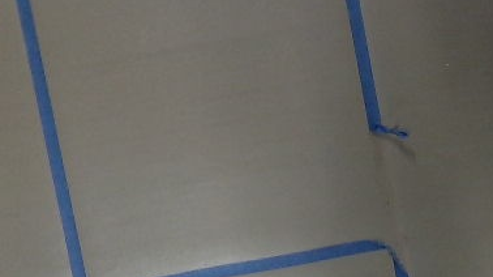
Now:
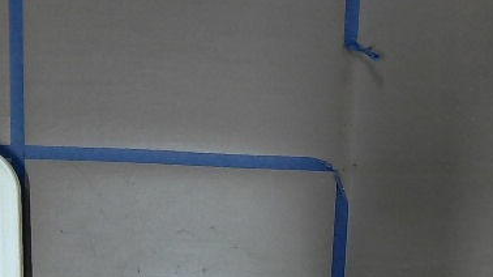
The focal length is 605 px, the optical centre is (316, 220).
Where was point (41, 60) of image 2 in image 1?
[90, 208]
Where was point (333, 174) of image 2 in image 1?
[387, 251]
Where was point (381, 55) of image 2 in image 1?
[407, 132]
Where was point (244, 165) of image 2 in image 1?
[301, 261]
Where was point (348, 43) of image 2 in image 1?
[374, 128]
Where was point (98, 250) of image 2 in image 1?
out of view
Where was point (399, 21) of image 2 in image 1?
[416, 95]
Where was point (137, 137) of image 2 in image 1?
[194, 259]
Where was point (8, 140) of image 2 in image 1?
out of view
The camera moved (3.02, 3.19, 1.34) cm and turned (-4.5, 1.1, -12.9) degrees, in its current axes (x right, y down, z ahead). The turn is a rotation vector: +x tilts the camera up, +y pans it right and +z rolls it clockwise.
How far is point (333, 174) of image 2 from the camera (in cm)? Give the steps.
In image 1: (387, 251)
Lens distortion: small
With the camera's turn undone = (387, 251) rotated by (4.5, -1.1, 12.9) degrees = (372, 218)
Parallax in y = 218 - 174 = 44 px
Pixels from centre = 218 - 220 = -2 px
Depth = (focal length · move down - pixels from centre · move ahead) / parallax = (605 · 3.19 - (-2) · 1.34) / 44 = (1929.95 - (-2.68)) / 44 = 1932.63 / 44 = 43.9 cm
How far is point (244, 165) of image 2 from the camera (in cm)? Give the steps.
In image 1: (301, 261)
Lens distortion: small
With the camera's turn undone = (301, 261) rotated by (4.5, -1.1, 12.9) degrees = (286, 208)
Parallax in y = 208 - 165 = 43 px
Pixels from centre = 208 - 220 = -12 px
Depth = (focal length · move down - pixels from centre · move ahead) / parallax = (605 · 3.19 - (-12) · 1.34) / 43 = (1929.95 - (-16.08)) / 43 = 1946.03 / 43 = 45.3 cm
